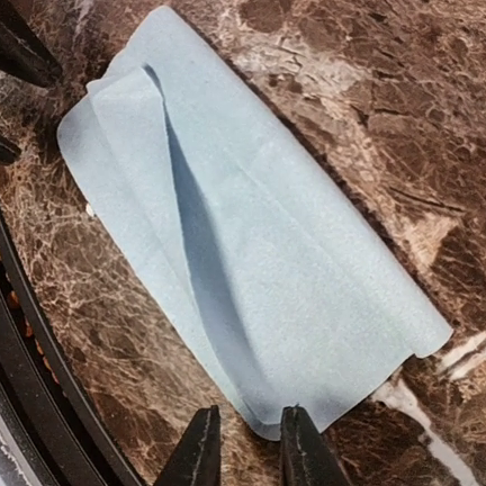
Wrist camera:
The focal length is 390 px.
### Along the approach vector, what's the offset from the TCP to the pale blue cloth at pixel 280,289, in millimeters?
Around 26mm.

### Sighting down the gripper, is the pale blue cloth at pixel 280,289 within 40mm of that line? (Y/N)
Y.

